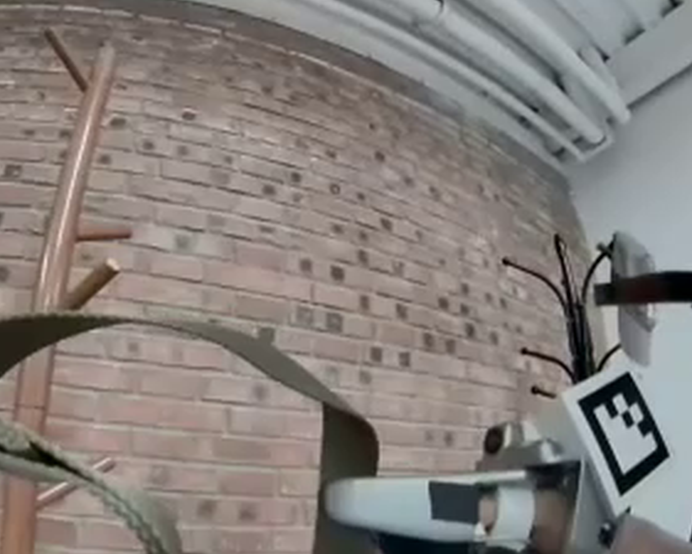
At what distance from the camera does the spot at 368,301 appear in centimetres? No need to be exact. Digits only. 93
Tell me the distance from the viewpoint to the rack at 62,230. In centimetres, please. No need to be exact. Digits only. 30
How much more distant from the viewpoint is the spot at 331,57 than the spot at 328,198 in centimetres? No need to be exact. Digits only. 30
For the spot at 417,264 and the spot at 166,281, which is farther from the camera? spot at 417,264
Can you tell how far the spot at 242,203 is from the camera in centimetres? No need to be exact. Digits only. 84
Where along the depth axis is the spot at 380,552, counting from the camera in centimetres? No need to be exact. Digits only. 18
